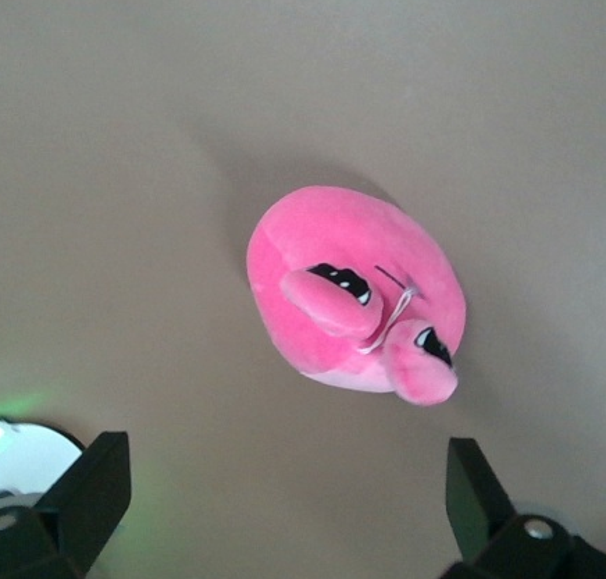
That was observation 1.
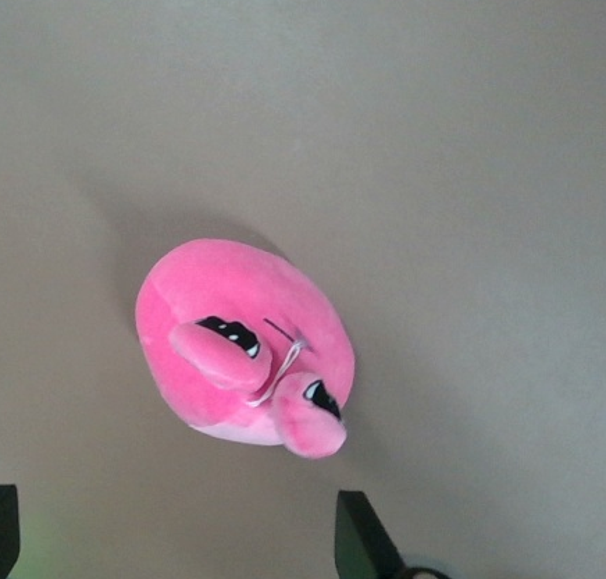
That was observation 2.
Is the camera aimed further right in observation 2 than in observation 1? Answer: yes
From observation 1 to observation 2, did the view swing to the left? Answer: no
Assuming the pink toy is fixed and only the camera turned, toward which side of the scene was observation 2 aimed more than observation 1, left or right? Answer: right
